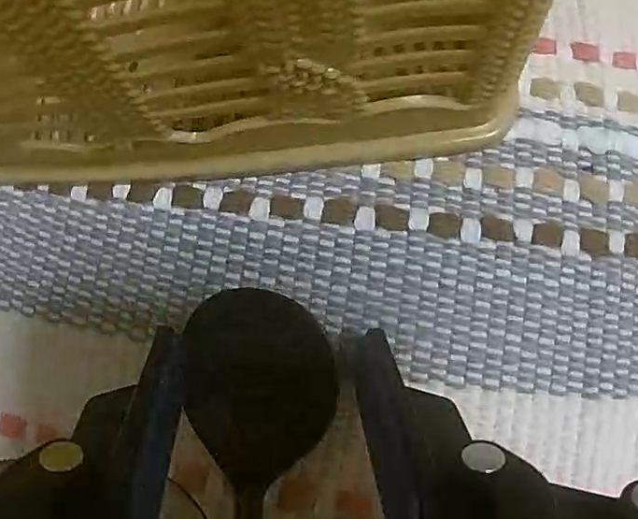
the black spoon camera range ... 5.1 inches
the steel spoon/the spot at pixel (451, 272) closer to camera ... steel spoon not visible
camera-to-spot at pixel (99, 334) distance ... 6.2 inches
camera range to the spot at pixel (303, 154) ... 6.1 inches
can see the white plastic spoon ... no
